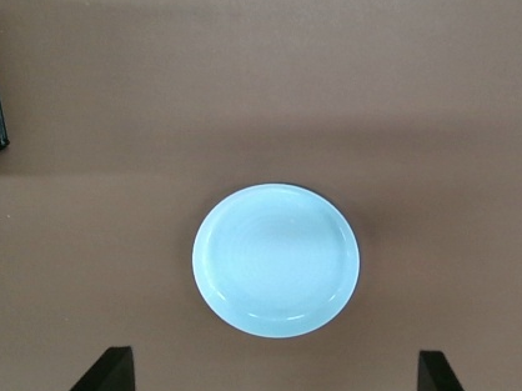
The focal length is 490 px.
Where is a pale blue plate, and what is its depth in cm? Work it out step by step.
Location: (275, 260)
Opposite edges: (191, 261), (359, 261)
Apparent size = 359 - 191 = 168 px
Actual size ~ 18.9 cm
Distance from the camera = focal length * actual size / apparent size = 490 * 18.9 / 168 = 55.1 cm
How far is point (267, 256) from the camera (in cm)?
55.7
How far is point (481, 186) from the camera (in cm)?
53.3
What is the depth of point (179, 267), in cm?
56.2
